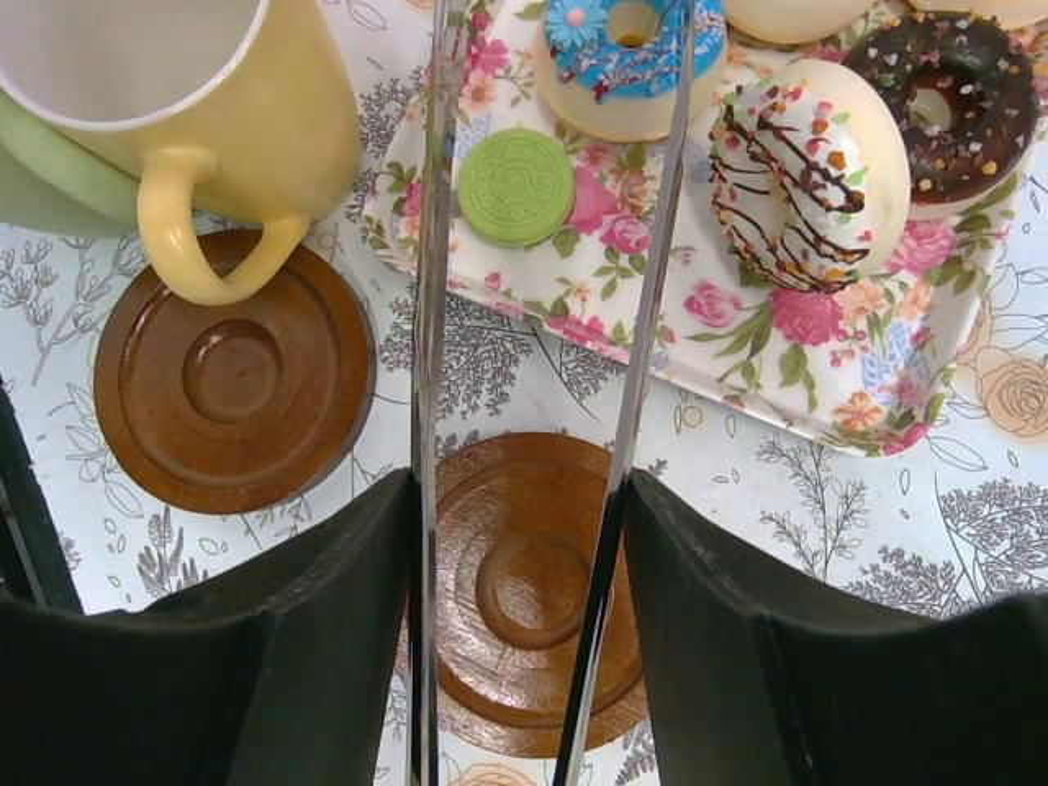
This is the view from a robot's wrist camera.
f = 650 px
Operator: Would shifting the glossy cream donut at (809, 154) a little to the right in the picture bring it closer to the blue donut at (591, 61) there?
Robot: no
Operator: The chocolate donut at (958, 56) would end up on which side, right or left, if the picture were turned through 360°?
Robot: right
Operator: Would it be a mistake to describe the chocolate donut at (958, 56) as being to the left of the blue donut at (591, 61) in this photo?
Robot: yes
